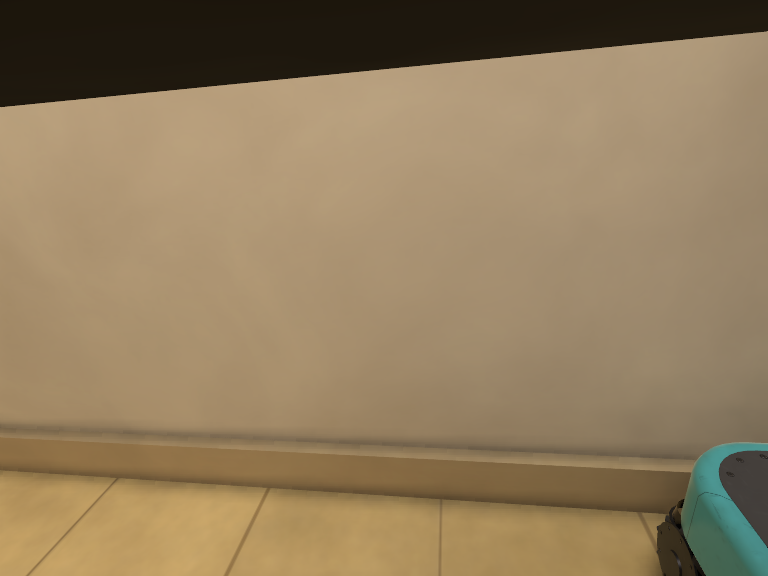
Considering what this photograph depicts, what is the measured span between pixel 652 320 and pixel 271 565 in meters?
0.755

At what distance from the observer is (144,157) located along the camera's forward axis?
0.677 metres

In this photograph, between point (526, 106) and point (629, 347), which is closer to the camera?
point (526, 106)

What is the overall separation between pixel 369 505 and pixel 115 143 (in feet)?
2.597

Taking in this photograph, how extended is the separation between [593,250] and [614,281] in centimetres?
6.2

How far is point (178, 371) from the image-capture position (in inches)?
32.77

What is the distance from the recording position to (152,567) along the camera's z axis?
0.729 m

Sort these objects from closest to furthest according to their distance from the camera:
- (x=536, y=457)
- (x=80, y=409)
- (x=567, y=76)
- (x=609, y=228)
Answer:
(x=567, y=76)
(x=609, y=228)
(x=536, y=457)
(x=80, y=409)

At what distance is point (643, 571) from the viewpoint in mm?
664

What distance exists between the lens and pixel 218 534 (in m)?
0.781

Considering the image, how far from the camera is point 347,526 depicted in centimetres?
77.7

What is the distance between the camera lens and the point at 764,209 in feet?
1.891

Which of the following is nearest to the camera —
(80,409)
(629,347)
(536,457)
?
(629,347)

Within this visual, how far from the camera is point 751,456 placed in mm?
562

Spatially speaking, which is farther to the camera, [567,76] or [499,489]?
[499,489]

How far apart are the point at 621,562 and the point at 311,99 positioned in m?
0.881

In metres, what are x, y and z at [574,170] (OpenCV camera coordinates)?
(0.272, -0.168, 0.592)

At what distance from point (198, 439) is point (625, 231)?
2.941 feet

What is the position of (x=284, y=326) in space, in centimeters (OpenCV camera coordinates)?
(-18.2, 7.0, 75.8)

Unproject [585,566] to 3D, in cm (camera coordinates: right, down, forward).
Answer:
(32.9, 45.5, 67.8)

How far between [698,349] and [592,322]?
0.171 metres

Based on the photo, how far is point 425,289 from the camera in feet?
2.270

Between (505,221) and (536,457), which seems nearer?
(505,221)
